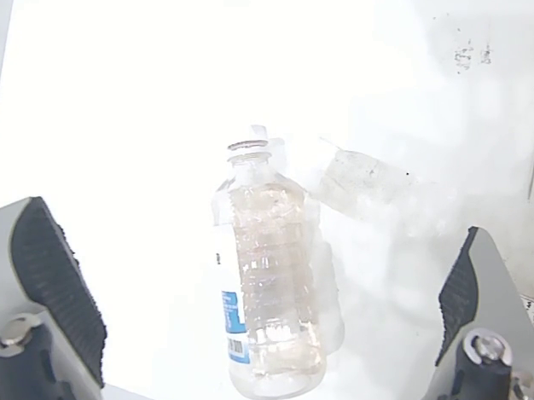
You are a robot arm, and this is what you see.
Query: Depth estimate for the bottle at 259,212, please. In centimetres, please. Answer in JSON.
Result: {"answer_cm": 26.7}
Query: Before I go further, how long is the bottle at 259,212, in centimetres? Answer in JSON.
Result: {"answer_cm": 17.7}
